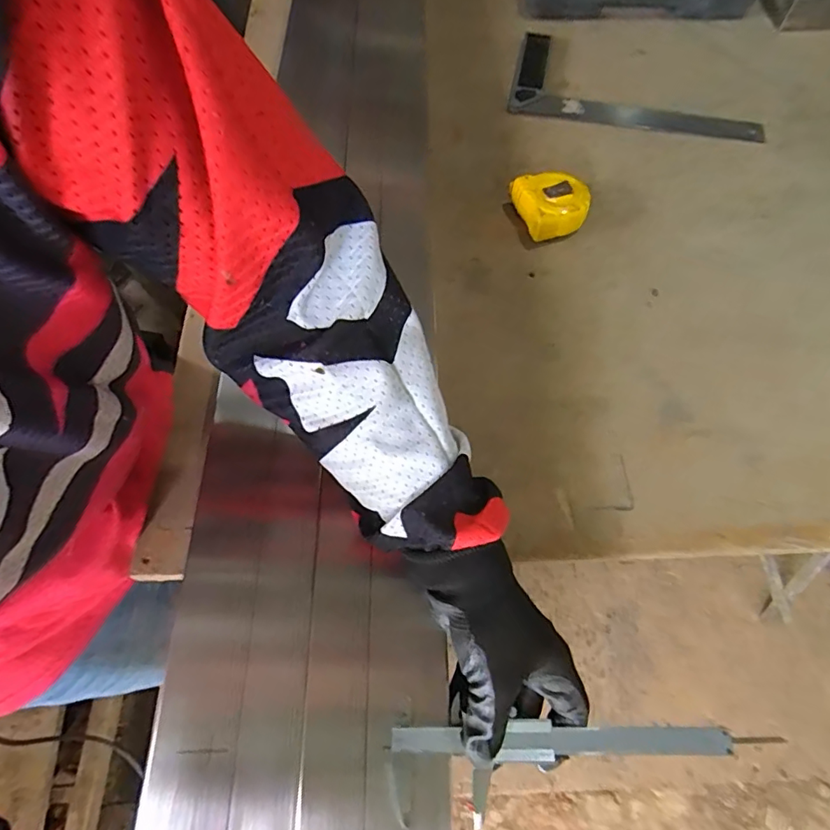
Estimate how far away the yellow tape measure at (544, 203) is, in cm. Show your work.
Endpoints: (509, 201), (591, 201)
Physical size ≈ 9.7 cm
Size in the image = 591 - 509 = 82 px
Focal length ≈ 510 px
Depth = focal length · physical size / size in the image = 510 · 9.7 / 82 = 60.3 cm
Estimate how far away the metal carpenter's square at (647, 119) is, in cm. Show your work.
Endpoints: (510, 91), (764, 129)
Physical size ≈ 36.9 cm
Size in the image = √((764 - 510)² + (129 - 91)²) = 257 px
Depth = focal length · physical size / size in the image = 510 · 36.9 / 257 = 73.2 cm
